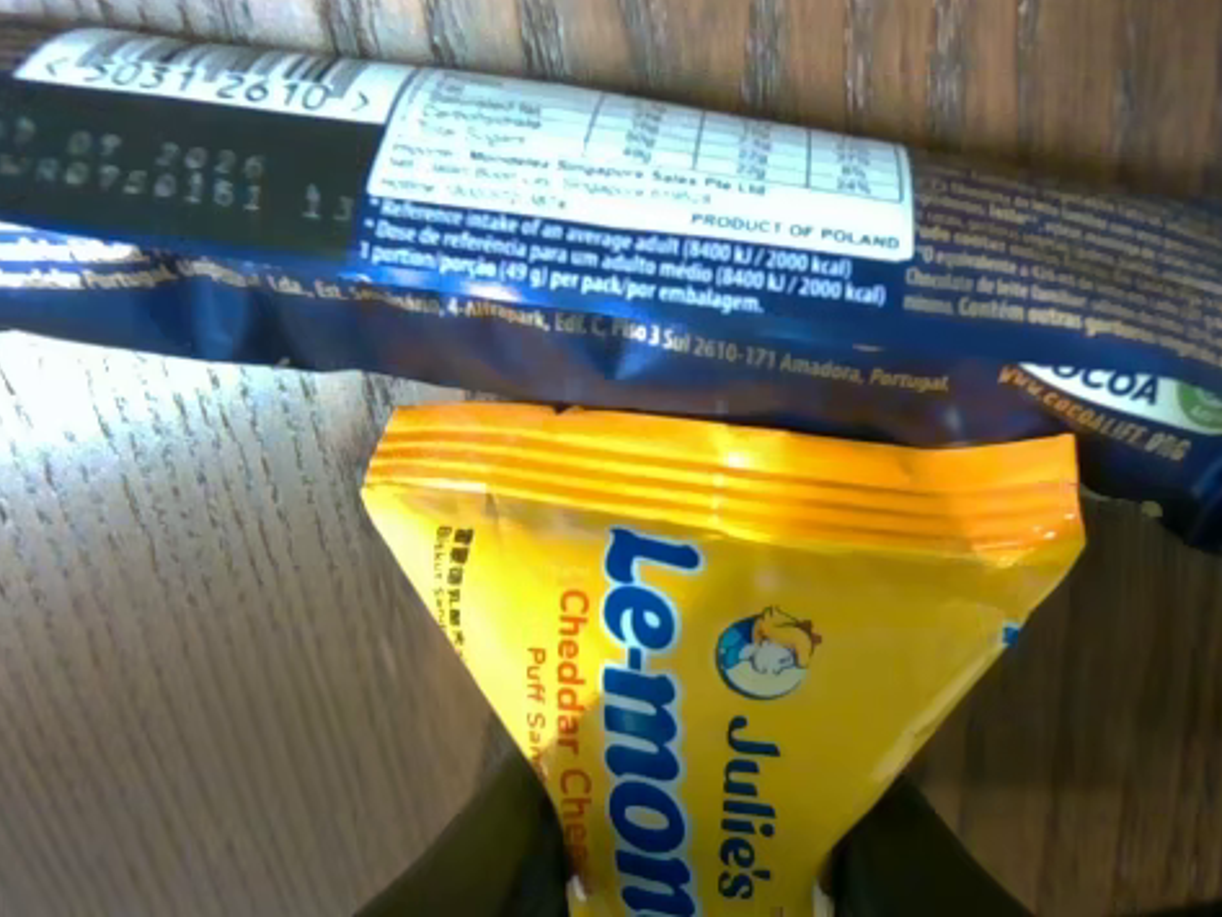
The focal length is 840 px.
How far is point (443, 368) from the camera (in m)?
0.07
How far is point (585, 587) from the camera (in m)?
0.07
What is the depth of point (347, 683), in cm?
11.4
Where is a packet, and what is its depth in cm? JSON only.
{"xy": [546, 244], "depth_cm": 6.4}
